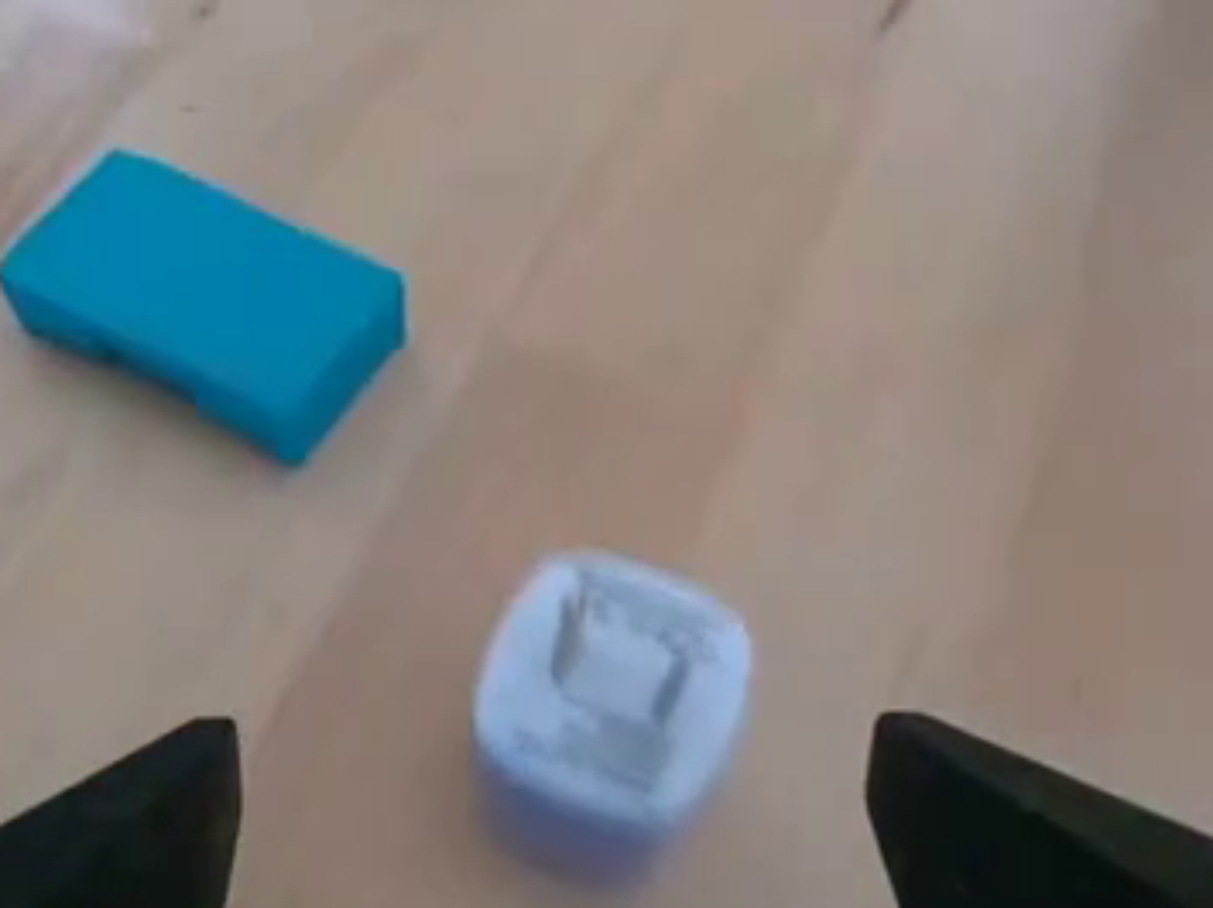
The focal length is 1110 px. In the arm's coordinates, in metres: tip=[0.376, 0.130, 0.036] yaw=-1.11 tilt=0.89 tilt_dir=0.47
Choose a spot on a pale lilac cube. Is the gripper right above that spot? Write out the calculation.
Pale lilac cube: pixel (618, 710)
Going straight down, the gripper lands at: (561, 820)
Offset right in the image ~ 0.007 m
Offset up in the image ~ 0.011 m
Image right, in the arm's axes = (cos(yaw), sin(yaw)) = (cos(-1.11), sin(-1.11)) = (0.445, -0.896)
Image up, in the arm's axes = (-sin(yaw), cos(yaw)) = (0.896, 0.445)
Move = offset right * image right + offset up * image up = 0.007 * (0.445, -0.896) + 0.011 * (0.896, 0.445) = (0.013, -0.001) m
New position = tip + move = (0.376, 0.130) + (0.013, -0.001) = (0.389, 0.129) m
Distance to move = sqrt(0.013**2 + (-0.001)**2) = 0.013 m
Lined up (within 0.02 m)? 0.013 < 0.02, so yes
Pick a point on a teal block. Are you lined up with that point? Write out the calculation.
Teal block: pixel (203, 299)
Going straight down, the gripper lands at: (561, 820)
Offset right in the image ~ -0.054 m
Offset up in the image ~ 0.093 m
Image right, in the arm's axes = (cos(yaw), sin(yaw)) = (cos(-1.11), sin(-1.11)) = (0.445, -0.896)
Image up, in the arm's axes = (-sin(yaw), cos(yaw)) = (0.896, 0.445)
Move = offset right * image right + offset up * image up = -0.054 * (0.445, -0.896) + 0.093 * (0.896, 0.445) = (0.059, 0.090) m
New position = tip + move = (0.376, 0.130) + (0.059, 0.090) = (0.435, 0.220) m
Distance to move = sqrt(0.059**2 + 0.090**2) = 0.108 m
Lined up (within 0.02 m)? 0.108 >= 0.02, so no
